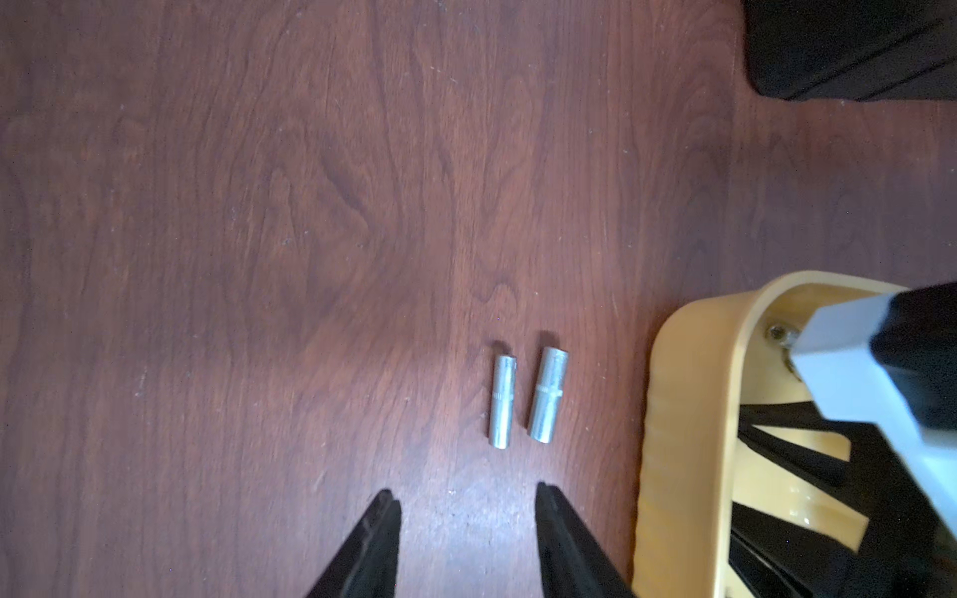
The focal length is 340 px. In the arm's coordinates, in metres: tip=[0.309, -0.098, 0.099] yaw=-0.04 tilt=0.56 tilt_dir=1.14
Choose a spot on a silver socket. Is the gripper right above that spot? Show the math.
Silver socket: pixel (553, 366)
Going straight down, the gripper lands at: (435, 409)
Error right in the picture ≈ 0.063 m
Error up in the picture ≈ 0.022 m
Picture right, in the arm's axes = (cos(yaw), sin(yaw)) = (cos(-0.04), sin(-0.04)) = (0.999, -0.040)
Picture up, in the arm's axes = (-sin(yaw), cos(yaw)) = (0.040, 0.999)
Move = error right × picture right + error up × picture up = 0.063 × (0.999, -0.040) + 0.022 × (0.040, 0.999) = (0.064, 0.019) m
New position = tip + move = (0.309, -0.098) + (0.064, 0.019) = (0.373, -0.079) m
Length of the move = √(0.064² + 0.019²) = 0.067 m
Lined up (within 0.02 m)? 0.067 ≥ 0.02, so no
